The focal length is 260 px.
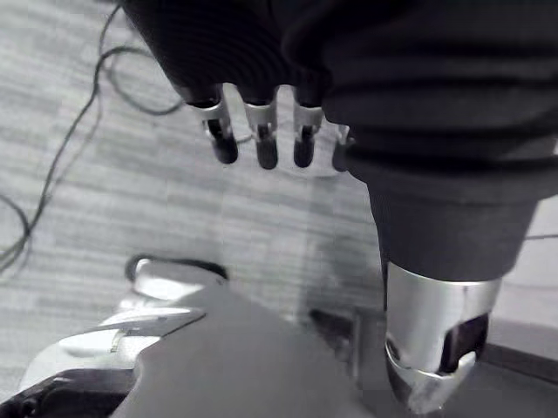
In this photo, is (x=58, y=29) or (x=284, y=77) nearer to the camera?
(x=284, y=77)

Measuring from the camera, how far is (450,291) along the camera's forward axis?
0.223ft

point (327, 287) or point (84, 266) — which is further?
point (327, 287)

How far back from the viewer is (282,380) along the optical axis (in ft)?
0.459

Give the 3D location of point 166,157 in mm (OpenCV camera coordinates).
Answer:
(-272, -137, 591)

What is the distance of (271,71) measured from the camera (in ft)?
0.249

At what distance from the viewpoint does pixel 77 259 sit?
1.739ft

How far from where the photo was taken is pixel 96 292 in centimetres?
53.3

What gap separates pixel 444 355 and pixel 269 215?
0.566 meters

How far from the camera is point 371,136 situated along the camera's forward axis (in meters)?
0.062

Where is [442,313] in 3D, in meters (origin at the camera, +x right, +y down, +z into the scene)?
(0.043, 0.027, 0.072)

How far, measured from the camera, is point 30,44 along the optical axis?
1.835 feet

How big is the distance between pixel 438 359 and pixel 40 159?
0.738 meters

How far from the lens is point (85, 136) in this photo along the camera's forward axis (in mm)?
568

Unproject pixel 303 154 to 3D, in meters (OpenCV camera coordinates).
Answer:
(0.010, -0.037, 0.153)

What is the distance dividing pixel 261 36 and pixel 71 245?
644 millimetres

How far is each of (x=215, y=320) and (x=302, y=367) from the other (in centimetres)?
8.1

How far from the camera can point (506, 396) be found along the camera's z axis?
0.187 m

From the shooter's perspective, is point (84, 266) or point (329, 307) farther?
point (329, 307)

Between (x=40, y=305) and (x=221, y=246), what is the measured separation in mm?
357

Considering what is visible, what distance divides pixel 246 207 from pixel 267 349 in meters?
0.474
